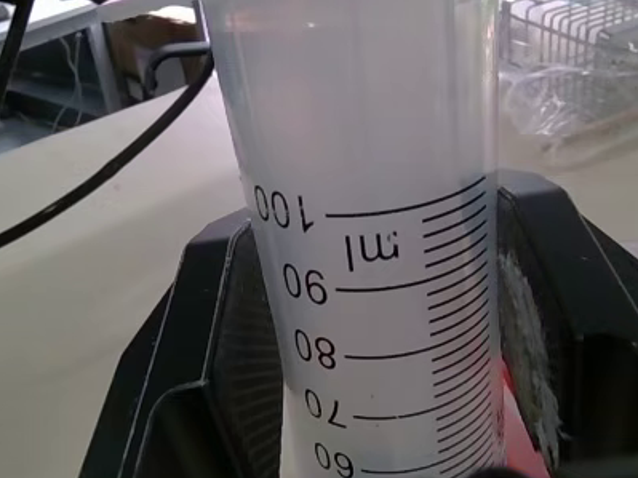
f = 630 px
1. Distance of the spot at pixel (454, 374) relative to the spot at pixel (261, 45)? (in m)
Approximately 0.050 m
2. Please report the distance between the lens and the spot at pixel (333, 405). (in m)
Approximately 0.089 m
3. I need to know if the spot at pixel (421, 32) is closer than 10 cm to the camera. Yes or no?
Yes
